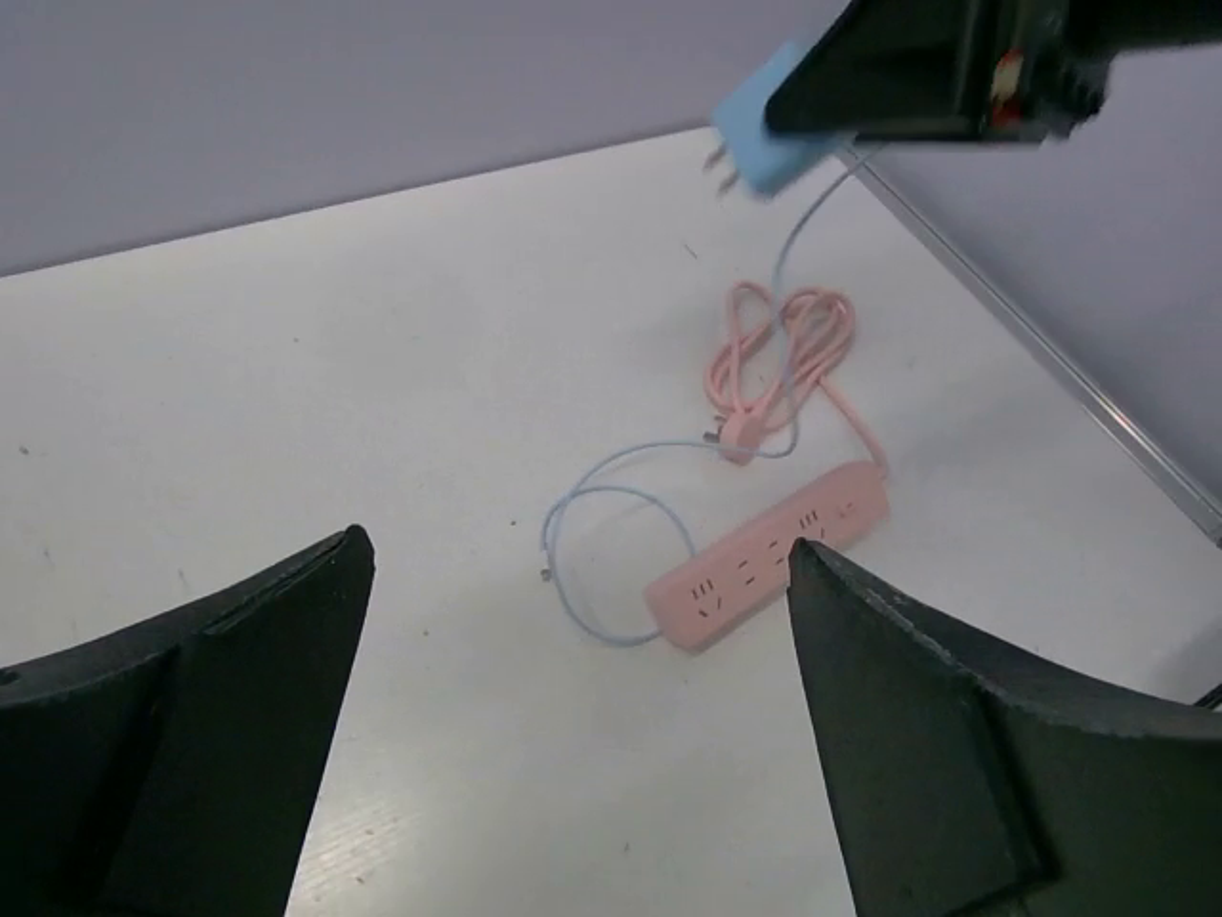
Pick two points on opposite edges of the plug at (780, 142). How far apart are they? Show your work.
Real size ≈ 4.3 cm
Endpoints: (739, 87), (803, 173)
Size in pixels = √((803 - 739)² + (173 - 87)²) = 107 px
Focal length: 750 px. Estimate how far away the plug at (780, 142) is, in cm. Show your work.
Distance = focal length × real size / size in pixels = 750 × 4.3 / 107 = 30.1 cm
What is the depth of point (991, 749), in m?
0.071
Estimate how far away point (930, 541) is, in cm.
57.4
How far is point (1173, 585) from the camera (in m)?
0.583
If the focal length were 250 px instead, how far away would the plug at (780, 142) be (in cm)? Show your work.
Distance = focal length × real size / size in pixels = 250 × 4.3 / 107 = 10.0 cm
